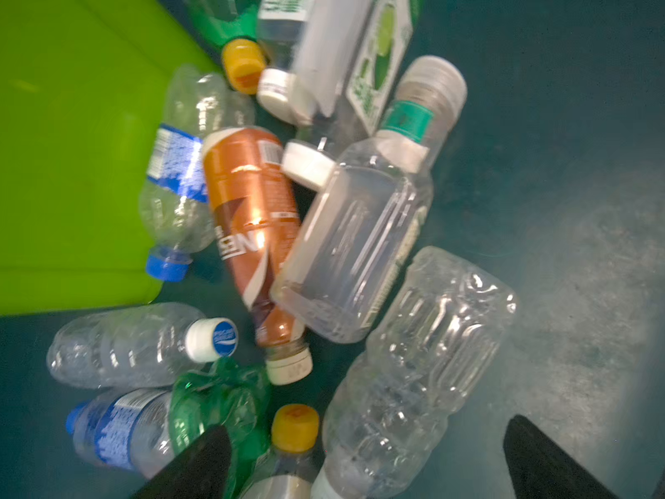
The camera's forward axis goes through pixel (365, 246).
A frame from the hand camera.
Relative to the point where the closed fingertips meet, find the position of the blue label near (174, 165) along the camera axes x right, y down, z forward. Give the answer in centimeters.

(-13.3, -12.0, 10.4)

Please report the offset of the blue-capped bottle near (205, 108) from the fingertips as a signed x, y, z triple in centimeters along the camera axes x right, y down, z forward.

(-10.9, -15.5, 10.0)

